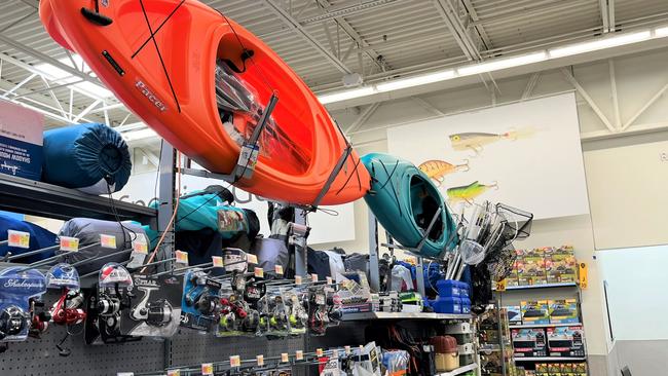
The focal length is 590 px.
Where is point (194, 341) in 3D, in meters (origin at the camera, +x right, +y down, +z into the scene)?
(-0.53, 0.59, 2.24)

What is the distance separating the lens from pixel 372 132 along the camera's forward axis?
34.3 ft

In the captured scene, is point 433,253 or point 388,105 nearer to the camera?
point 433,253

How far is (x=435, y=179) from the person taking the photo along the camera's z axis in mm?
9391

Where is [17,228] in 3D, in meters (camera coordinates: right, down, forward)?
(-1.13, 0.14, 2.09)

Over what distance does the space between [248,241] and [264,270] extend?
206 mm

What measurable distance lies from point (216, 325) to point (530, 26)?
7.72 meters

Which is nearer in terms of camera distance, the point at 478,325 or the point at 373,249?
the point at 373,249

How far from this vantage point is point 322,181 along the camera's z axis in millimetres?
2506

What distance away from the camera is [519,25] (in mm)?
8414

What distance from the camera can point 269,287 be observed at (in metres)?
2.49

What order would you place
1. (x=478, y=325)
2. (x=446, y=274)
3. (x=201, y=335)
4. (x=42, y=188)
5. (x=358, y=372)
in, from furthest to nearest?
(x=478, y=325) > (x=446, y=274) > (x=358, y=372) > (x=201, y=335) > (x=42, y=188)

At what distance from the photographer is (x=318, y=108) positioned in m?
2.66

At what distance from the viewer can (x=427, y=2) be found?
7.46 m

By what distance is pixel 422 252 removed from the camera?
12.8 feet

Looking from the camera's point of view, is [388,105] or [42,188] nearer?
[42,188]

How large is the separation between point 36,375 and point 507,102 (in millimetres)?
8871

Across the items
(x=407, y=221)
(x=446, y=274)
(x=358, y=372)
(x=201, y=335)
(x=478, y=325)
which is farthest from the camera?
(x=478, y=325)

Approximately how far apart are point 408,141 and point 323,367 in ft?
23.9

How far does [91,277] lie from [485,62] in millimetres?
7032

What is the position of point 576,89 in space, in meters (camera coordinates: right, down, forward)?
(3.74, -1.52, 9.05)

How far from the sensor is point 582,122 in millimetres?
9000

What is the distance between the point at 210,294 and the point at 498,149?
25.1 ft
